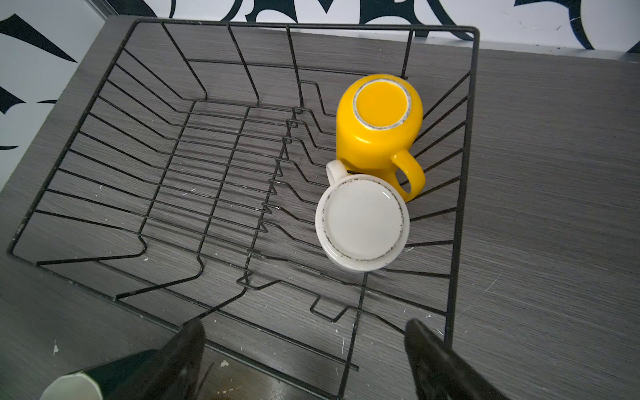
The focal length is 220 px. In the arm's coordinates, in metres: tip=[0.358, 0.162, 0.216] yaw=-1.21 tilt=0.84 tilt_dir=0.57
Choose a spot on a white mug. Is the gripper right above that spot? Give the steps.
White mug: pixel (361, 211)
Spot straight below the gripper: (339, 301)
Error right in the picture ~ 0.031 m
Error up in the picture ~ 0.075 m
Picture right, in the arm's axes = (cos(yaw), sin(yaw)) = (cos(-1.21), sin(-1.21)) = (0.353, -0.936)
Picture up, in the arm's axes = (-sin(yaw), cos(yaw)) = (0.936, 0.353)
Move = error right * picture right + error up * picture up = 0.031 * (0.353, -0.936) + 0.075 * (0.936, 0.353) = (0.081, -0.003) m
Goal = tip + move = (0.358, 0.162) + (0.081, -0.003) = (0.439, 0.159) m
Distance to move = sqrt(0.081**2 + (-0.003)**2) = 0.081 m
Lined up (within 0.02 m)? 0.081 >= 0.02, so no
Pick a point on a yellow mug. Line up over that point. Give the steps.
Yellow mug: pixel (378, 117)
Spot straight below the gripper: (339, 301)
Error right in the picture ~ 0.054 m
Error up in the picture ~ 0.151 m
Picture right, in the arm's axes = (cos(yaw), sin(yaw)) = (cos(-1.21), sin(-1.21)) = (0.353, -0.936)
Picture up, in the arm's axes = (-sin(yaw), cos(yaw)) = (0.936, 0.353)
Move = error right * picture right + error up * picture up = 0.054 * (0.353, -0.936) + 0.151 * (0.936, 0.353) = (0.160, 0.003) m
Goal = tip + move = (0.358, 0.162) + (0.160, 0.003) = (0.518, 0.165) m
Distance to move = sqrt(0.160**2 + 0.003**2) = 0.160 m
Lined up before the move (within 0.02 m)? 0.160 >= 0.02, so no
